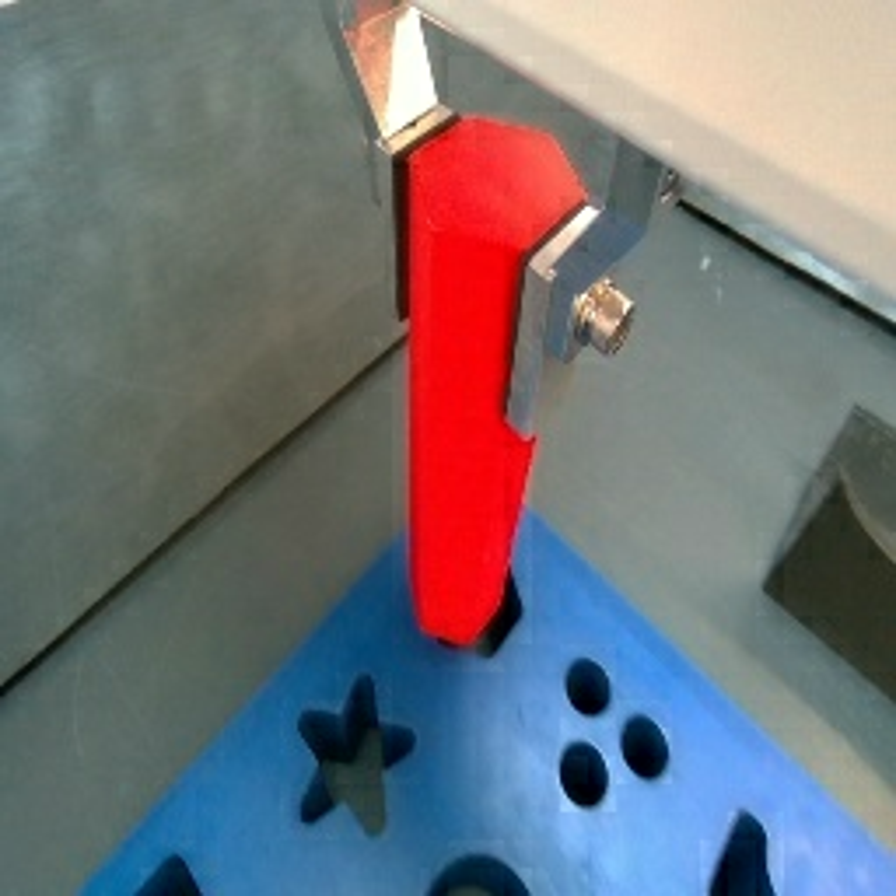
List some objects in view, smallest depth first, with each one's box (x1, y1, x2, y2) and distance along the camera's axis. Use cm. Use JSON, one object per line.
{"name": "blue shape sorting board", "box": [88, 514, 896, 896], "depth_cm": 21.3}
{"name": "dark gray block", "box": [766, 410, 896, 700], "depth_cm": 26.6}

